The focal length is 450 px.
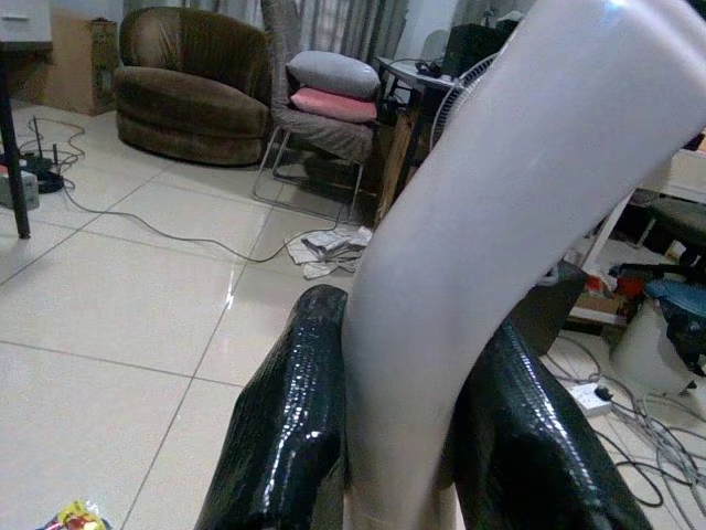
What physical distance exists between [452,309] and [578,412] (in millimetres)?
22

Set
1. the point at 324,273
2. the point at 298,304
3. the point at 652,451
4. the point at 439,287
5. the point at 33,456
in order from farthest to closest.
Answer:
the point at 324,273 > the point at 652,451 > the point at 33,456 > the point at 298,304 > the point at 439,287

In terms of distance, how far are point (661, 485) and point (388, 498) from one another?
121.8 centimetres

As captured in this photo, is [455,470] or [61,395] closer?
[455,470]

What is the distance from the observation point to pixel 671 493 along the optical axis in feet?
3.16

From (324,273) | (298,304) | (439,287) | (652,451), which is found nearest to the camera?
(439,287)

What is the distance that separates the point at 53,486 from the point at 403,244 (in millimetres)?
887

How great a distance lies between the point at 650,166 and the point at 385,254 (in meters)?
0.04

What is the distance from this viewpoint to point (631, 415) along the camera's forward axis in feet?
3.79

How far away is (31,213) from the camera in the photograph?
4.501 ft

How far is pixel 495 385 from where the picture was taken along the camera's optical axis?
0.06 m

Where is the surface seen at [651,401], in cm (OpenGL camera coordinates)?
(83.7, -39.4, -123.4)

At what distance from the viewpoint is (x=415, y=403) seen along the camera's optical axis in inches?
2.50

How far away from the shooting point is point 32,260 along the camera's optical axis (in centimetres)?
117.3

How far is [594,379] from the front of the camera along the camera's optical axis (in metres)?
1.25

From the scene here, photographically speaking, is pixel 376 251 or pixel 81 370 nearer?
pixel 376 251

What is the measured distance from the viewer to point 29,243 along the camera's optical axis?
4.043ft

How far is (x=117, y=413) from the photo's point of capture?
84.7cm

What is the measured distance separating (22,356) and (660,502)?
1.35 meters

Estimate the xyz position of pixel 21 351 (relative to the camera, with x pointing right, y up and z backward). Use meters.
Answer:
(-0.674, -0.188, -0.913)

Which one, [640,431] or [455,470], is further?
[640,431]

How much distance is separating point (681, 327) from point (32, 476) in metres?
1.47

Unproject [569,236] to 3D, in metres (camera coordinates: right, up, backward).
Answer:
(0.031, 0.003, -0.063)
